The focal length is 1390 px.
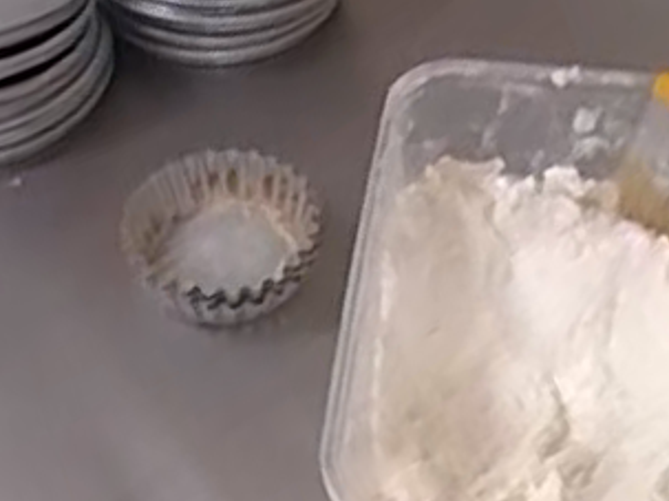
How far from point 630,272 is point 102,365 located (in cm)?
25.9

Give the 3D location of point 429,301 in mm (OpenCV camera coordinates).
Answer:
(45, 24, 676)

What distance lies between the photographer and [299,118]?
2.739 ft

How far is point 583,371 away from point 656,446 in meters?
0.051

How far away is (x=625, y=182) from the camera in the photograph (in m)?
0.700

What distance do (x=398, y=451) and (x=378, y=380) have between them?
0.032 meters

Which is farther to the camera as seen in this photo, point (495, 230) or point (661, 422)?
point (495, 230)

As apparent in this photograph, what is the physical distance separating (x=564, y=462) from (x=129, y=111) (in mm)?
352

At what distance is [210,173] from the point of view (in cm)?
74.5

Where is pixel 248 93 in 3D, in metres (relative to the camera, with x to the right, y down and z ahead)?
(-0.053, -0.097, 0.856)

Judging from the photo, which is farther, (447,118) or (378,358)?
(447,118)

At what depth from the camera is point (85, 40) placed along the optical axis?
2.619 feet

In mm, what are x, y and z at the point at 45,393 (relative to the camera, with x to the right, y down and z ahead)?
(-144, 72, 686)

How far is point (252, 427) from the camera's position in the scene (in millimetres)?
657

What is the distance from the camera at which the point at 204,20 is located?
836mm

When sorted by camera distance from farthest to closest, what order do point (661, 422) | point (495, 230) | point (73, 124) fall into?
point (73, 124)
point (495, 230)
point (661, 422)

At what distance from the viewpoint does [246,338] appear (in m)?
0.701

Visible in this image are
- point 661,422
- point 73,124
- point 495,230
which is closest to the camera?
point 661,422

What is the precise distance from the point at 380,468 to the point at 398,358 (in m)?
0.067

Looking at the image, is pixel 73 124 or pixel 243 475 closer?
pixel 243 475

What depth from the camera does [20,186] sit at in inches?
31.33

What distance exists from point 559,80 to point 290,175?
5.75 inches

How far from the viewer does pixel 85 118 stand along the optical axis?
815 mm
